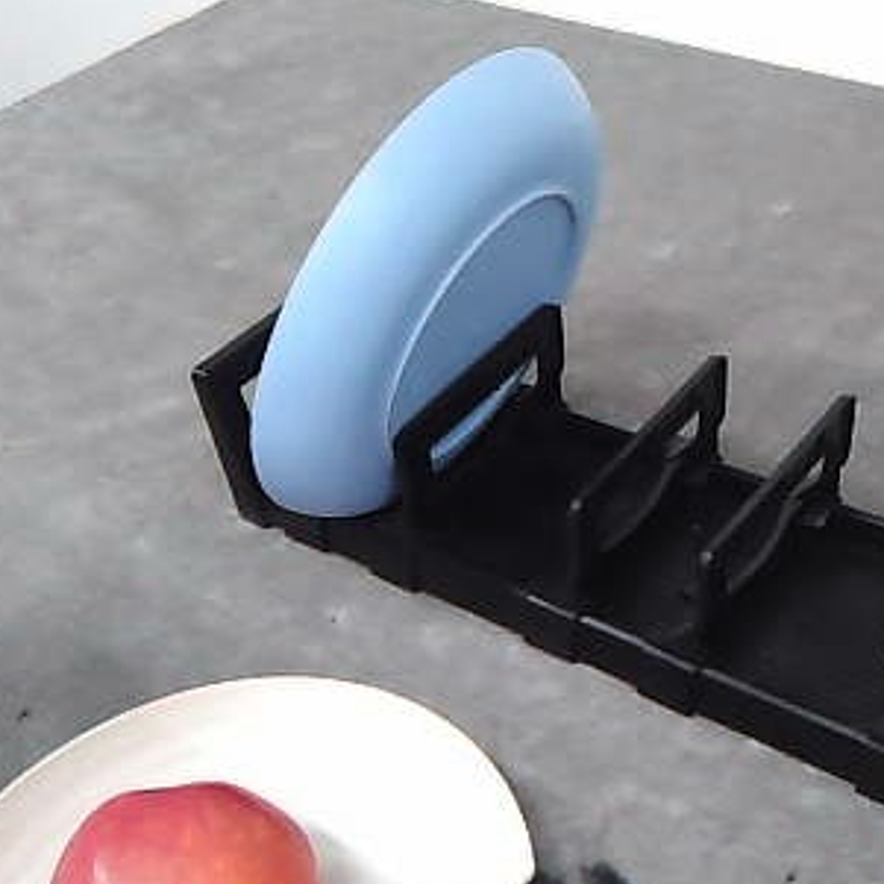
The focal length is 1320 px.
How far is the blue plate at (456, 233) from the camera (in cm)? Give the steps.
True span ≈ 18.0 cm
Edge pixels: (259, 467), (582, 94)
Span in pixels = √((582 − 259)² + (467 − 94)²) = 493 px
Distance = focal length × true span / span in pixels = 1320 × 18.0 / 493 = 48.2 cm
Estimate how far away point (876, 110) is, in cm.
80.6
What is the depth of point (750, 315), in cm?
66.5
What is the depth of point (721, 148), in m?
0.79
